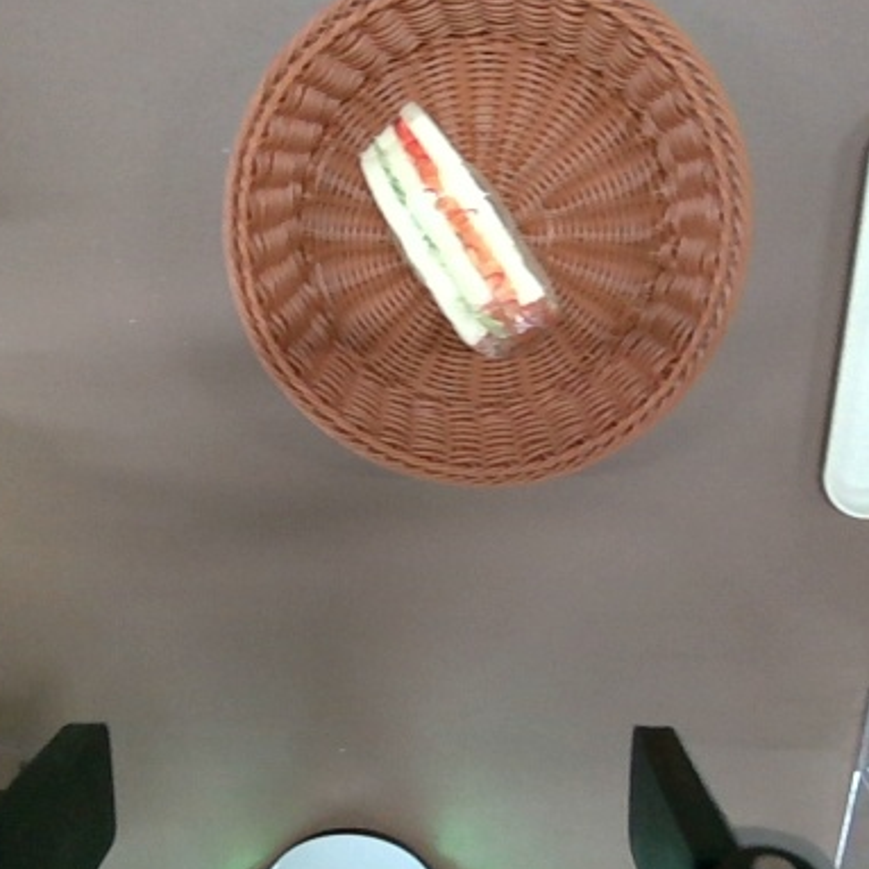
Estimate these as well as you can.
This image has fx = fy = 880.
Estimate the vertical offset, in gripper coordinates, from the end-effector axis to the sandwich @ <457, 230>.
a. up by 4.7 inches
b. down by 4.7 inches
a
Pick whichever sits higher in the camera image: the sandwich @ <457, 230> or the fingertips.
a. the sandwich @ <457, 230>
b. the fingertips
a
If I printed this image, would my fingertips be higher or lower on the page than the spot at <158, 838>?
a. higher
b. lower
a
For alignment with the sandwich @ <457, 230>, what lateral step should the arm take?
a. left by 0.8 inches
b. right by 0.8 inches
b
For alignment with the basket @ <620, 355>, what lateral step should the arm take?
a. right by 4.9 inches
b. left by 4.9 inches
a
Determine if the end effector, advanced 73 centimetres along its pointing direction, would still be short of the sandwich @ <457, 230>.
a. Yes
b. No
b
